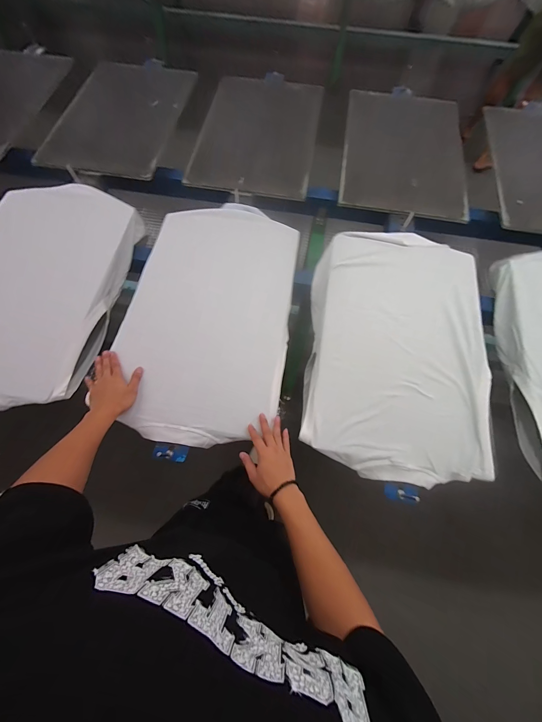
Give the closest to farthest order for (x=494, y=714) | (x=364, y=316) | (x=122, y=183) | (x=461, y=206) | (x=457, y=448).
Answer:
(x=457, y=448), (x=364, y=316), (x=461, y=206), (x=122, y=183), (x=494, y=714)

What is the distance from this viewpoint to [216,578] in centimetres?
28.4

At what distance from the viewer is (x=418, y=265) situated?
2.428ft

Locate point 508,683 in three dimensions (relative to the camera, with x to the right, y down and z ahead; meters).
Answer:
(0.938, 1.273, 1.060)

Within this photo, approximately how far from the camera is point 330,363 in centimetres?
65.6

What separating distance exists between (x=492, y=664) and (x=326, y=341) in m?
1.560

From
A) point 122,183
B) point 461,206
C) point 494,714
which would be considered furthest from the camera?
point 494,714

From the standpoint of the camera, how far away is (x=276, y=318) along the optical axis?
716 millimetres

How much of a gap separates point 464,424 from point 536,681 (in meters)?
1.314

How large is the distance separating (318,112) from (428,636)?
7.308 ft

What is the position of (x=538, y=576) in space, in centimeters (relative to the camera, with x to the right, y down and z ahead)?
(106.1, 85.7, 106.6)

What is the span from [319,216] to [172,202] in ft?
1.899

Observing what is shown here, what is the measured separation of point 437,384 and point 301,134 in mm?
936

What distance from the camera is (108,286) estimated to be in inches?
29.99

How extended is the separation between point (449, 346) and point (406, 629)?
1.408m

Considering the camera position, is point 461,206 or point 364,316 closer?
point 364,316

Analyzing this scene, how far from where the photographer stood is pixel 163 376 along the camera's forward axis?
2.128 feet

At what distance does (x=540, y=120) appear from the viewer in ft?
3.038

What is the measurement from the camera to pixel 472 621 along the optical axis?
1154 millimetres

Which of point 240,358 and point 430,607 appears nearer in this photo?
point 240,358

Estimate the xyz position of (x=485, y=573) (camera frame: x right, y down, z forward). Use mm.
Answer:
(934, 924, 1169)

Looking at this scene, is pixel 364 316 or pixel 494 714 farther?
pixel 494 714

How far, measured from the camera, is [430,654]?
3.825 feet
